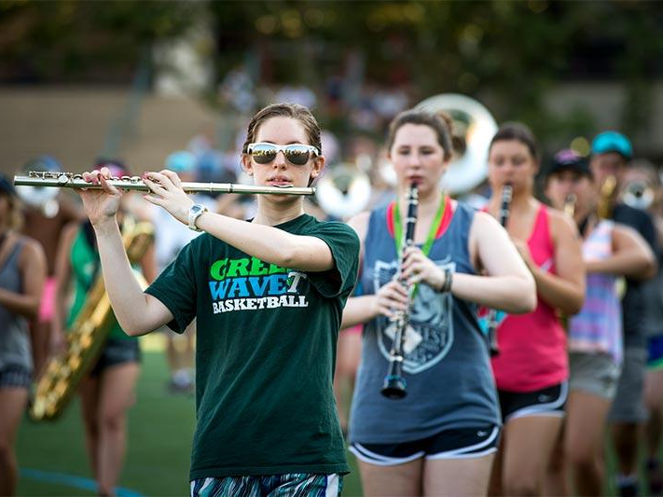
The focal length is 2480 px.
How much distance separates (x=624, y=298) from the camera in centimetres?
1651

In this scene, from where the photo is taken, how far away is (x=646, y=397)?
19.2 metres

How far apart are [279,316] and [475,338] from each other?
2830 mm

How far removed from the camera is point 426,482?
34.2ft

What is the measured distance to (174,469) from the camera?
19.4 m

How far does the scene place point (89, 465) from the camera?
789 inches

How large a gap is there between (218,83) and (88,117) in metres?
6.43

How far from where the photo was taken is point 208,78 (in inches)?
2013

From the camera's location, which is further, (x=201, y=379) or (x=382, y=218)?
(x=382, y=218)

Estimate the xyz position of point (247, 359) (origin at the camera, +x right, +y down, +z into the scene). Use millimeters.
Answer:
(-274, 362, 8095)

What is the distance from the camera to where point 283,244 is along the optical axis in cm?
784

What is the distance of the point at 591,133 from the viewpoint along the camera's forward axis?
145ft

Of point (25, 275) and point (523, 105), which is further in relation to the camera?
point (523, 105)

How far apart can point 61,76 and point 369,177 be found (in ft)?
88.6

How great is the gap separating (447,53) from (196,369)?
1332 inches

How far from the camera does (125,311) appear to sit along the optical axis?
8.13 metres

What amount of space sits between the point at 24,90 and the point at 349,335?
33.2m

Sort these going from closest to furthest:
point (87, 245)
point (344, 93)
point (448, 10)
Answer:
point (87, 245)
point (448, 10)
point (344, 93)

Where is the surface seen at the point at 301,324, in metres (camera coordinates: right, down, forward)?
(-0.10, 0.25, 8.17)

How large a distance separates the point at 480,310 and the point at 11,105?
4237 centimetres

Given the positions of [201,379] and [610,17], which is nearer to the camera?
[201,379]

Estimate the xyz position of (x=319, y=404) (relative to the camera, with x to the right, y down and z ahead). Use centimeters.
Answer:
(-4, 51, 817)

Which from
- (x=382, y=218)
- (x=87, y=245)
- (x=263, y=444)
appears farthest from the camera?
(x=87, y=245)
